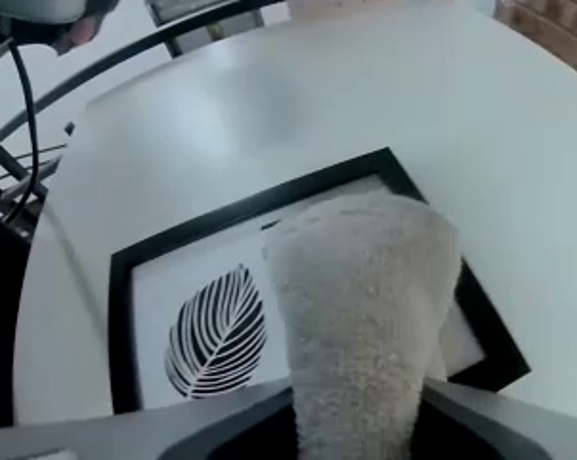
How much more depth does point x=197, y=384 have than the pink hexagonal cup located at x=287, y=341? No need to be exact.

This image doesn't seem to have a pink hexagonal cup in it.

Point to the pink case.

The camera can't see the pink case from here.

At which pixel can you see a grey cloth, and how far away, in cm?

x=354, y=331, 8 centimetres

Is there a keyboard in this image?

No

